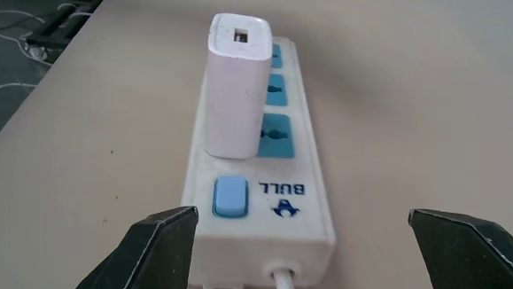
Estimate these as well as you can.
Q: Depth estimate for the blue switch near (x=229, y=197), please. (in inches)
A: 5.2
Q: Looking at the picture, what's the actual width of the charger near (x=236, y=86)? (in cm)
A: 2.2
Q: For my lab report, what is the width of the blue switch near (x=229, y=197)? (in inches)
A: 0.5
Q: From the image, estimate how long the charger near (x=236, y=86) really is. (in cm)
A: 5.8
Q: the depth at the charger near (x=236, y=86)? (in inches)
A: 5.0
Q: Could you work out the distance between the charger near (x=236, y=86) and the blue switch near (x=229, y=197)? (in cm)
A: 4.1
